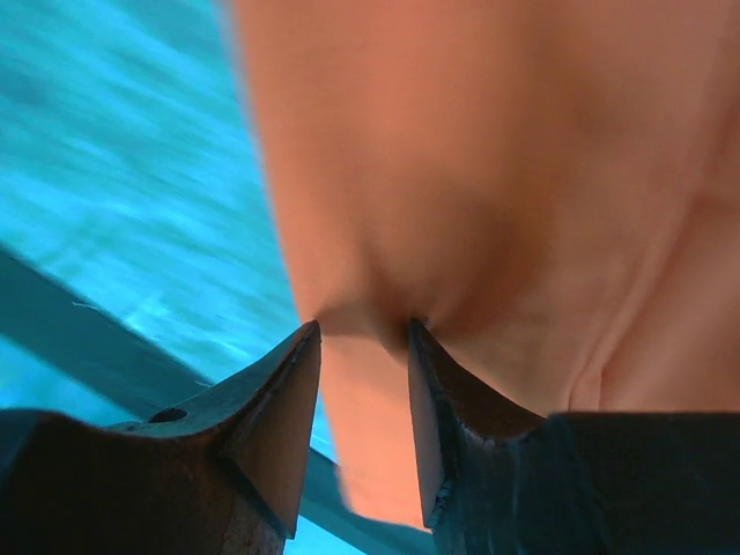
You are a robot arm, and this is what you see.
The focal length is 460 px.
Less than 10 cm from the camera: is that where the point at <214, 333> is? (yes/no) No.
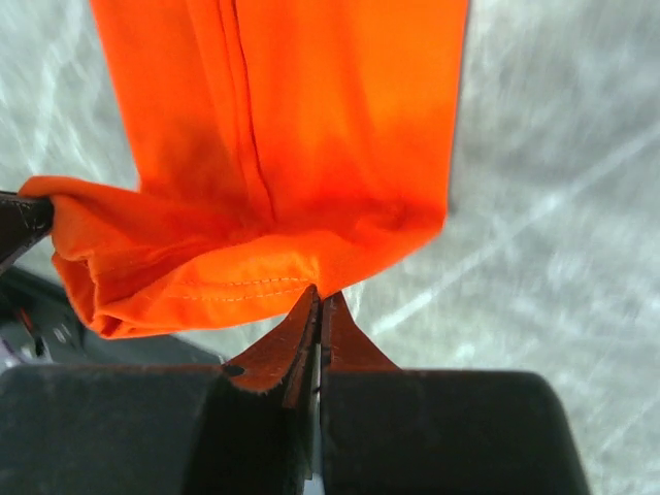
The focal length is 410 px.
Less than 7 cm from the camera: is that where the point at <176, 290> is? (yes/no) No.
